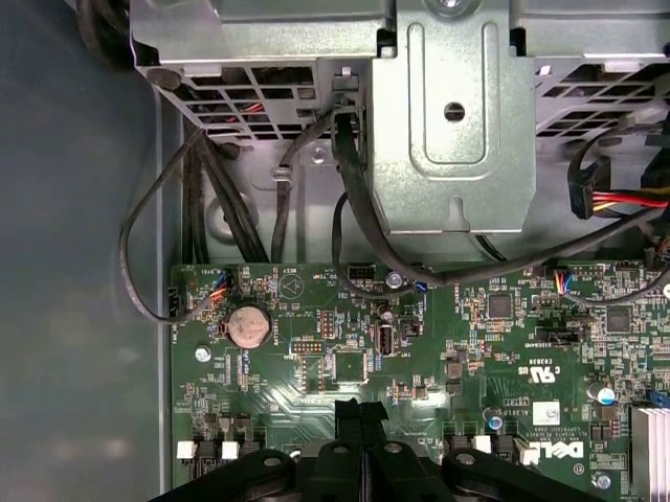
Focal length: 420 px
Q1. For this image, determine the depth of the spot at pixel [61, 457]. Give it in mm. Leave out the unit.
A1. 129

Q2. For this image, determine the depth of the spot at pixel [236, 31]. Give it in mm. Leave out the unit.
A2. 125

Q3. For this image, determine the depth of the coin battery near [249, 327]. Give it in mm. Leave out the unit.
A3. 198

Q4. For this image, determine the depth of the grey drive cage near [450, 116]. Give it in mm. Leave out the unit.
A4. 122

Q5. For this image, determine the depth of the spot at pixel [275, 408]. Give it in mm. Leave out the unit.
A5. 204

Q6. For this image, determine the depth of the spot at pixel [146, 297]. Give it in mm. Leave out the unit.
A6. 186

